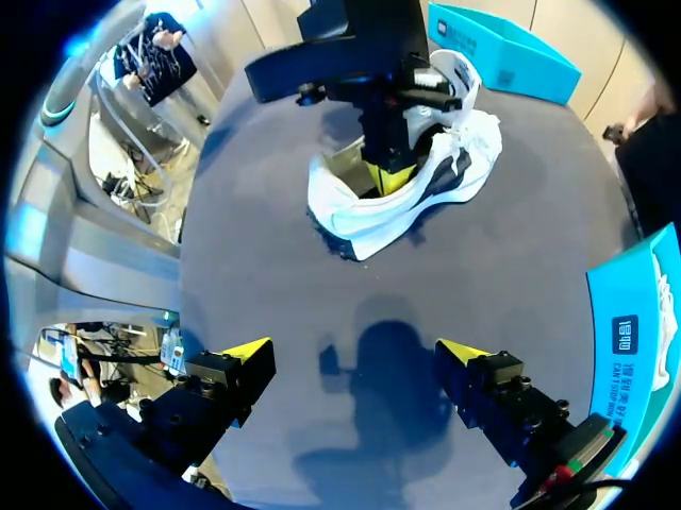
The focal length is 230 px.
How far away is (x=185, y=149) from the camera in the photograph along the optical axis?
1.58 meters

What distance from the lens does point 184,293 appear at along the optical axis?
11.17 inches

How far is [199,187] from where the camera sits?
1.102 feet

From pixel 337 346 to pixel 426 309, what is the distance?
0.11m

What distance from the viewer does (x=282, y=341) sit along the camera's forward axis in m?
0.25

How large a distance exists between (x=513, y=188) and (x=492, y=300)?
6.57 inches

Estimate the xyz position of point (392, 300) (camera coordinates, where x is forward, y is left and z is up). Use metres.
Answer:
(0.241, -0.041, -0.043)

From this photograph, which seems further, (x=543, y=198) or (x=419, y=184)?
(x=543, y=198)

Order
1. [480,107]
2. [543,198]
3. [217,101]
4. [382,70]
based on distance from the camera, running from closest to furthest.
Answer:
[382,70], [543,198], [480,107], [217,101]

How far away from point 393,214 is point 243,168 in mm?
287

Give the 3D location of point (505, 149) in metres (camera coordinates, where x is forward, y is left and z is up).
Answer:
(0.267, -0.244, 0.181)

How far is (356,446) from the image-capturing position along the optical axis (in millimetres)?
201

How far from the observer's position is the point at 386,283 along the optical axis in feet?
0.81

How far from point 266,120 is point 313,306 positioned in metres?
0.37

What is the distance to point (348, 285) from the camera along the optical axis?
0.25 meters

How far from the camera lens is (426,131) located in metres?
0.16

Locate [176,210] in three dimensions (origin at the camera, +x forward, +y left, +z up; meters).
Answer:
(1.367, 1.464, 0.414)

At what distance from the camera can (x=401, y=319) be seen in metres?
0.23

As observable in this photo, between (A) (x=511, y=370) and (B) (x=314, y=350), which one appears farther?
(B) (x=314, y=350)

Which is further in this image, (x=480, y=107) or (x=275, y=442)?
(x=480, y=107)

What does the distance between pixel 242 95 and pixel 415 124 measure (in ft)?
1.77

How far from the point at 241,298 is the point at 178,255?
52.7cm

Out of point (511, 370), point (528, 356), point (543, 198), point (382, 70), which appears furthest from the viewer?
point (543, 198)
